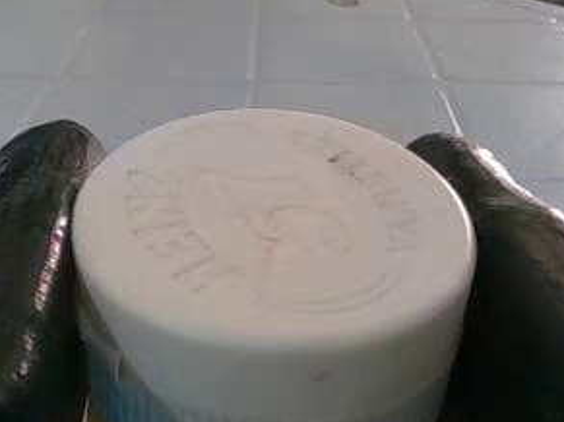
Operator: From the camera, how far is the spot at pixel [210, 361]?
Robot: 6cm
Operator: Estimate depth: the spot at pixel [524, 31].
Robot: 54cm
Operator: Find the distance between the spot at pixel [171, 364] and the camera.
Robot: 6cm
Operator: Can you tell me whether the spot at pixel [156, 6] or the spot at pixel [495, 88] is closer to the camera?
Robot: The spot at pixel [495, 88]
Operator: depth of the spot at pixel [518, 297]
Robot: 7cm
